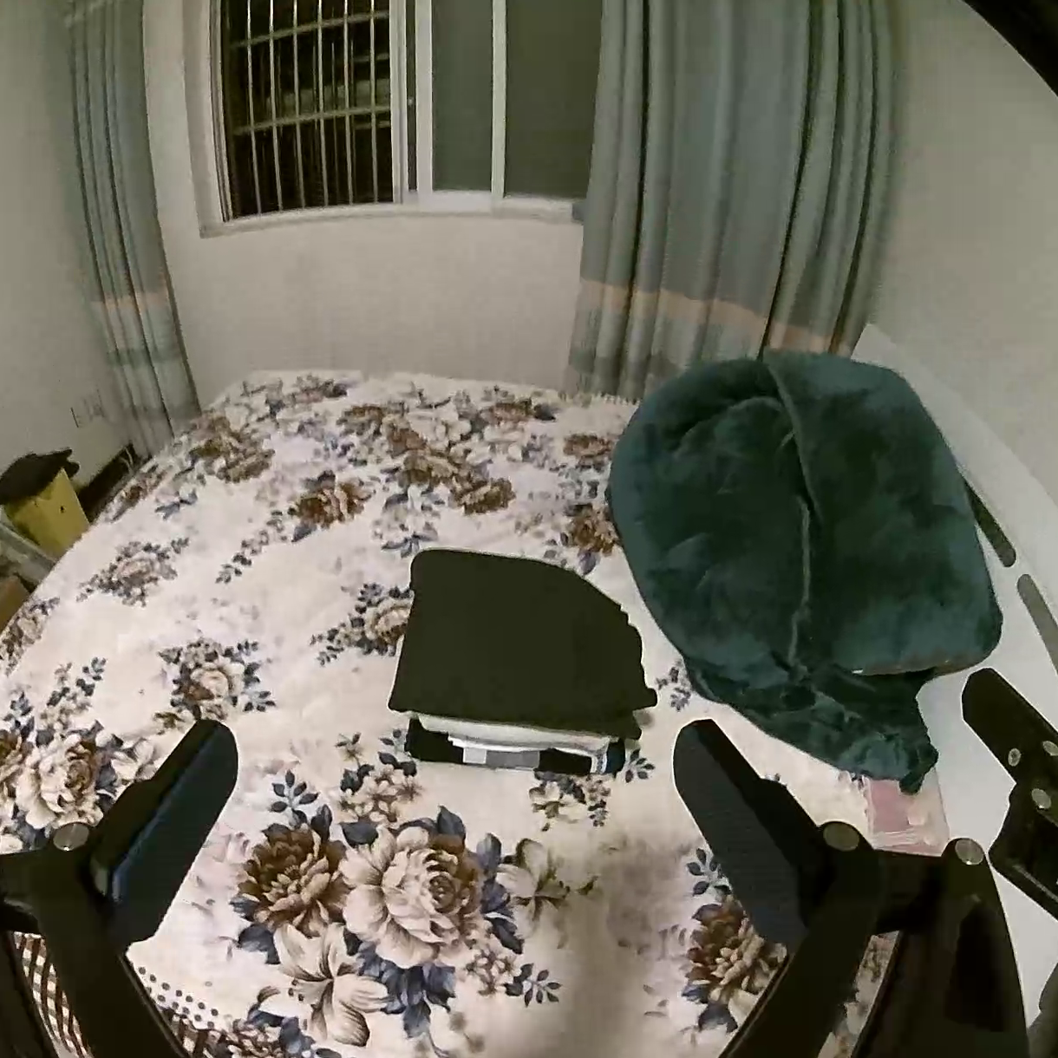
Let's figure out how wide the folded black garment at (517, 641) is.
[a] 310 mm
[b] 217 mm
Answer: a
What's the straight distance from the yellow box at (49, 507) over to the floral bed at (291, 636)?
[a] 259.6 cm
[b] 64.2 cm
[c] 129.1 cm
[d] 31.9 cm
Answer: c
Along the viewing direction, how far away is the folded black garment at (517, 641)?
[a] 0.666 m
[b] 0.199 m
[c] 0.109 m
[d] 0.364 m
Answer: a
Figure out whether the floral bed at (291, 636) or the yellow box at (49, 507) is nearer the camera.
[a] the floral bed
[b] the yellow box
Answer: a
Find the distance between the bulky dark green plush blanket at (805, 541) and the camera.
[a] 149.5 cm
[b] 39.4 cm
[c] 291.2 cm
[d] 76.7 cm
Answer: d
